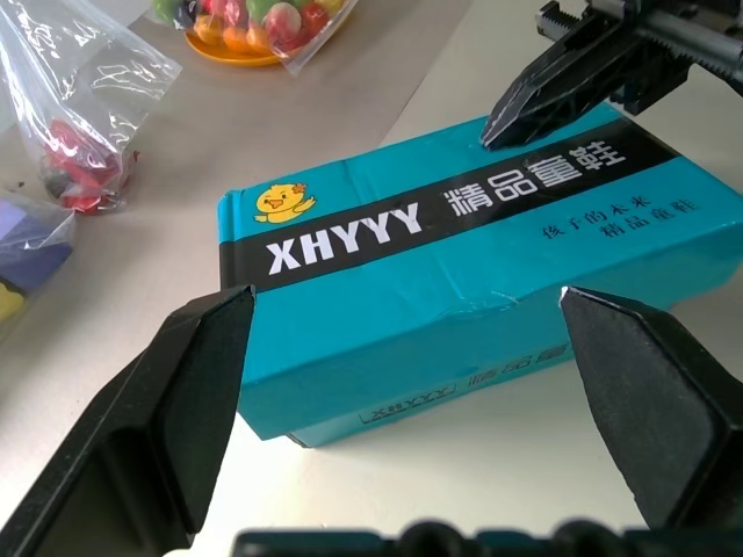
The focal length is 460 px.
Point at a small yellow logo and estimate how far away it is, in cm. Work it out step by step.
Position in the image: (282, 202)
Edge pixels: (257, 205), (315, 201)
Size in pixels = √((315 - 257)² + (205 - 201)²) = 58 px
Physical size ≈ 3.2 cm
Depth = focal length · physical size / size in pixels = 460 · 3.2 / 58 = 25.4 cm
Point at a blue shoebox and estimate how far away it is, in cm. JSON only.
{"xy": [409, 266], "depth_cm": 19.3}
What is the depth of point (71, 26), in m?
0.300
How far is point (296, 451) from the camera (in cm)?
26.9
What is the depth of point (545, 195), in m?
0.203
